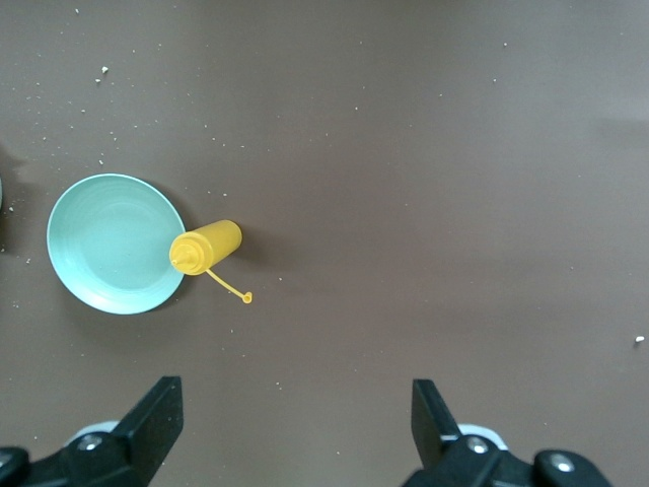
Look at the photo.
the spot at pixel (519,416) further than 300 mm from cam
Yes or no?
yes

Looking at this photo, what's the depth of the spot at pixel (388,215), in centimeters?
Looking through the camera, the spot at pixel (388,215) is about 55.2 cm away.

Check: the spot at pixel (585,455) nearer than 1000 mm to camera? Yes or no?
yes

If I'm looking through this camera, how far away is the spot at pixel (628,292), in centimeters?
The spot at pixel (628,292) sits 56.8 cm from the camera.

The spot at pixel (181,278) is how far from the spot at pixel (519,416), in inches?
Measured point to point, the spot at pixel (519,416) and the spot at pixel (181,278) are 21.8 in apart.

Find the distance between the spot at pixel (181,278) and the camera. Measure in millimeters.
The spot at pixel (181,278) sits 551 mm from the camera.

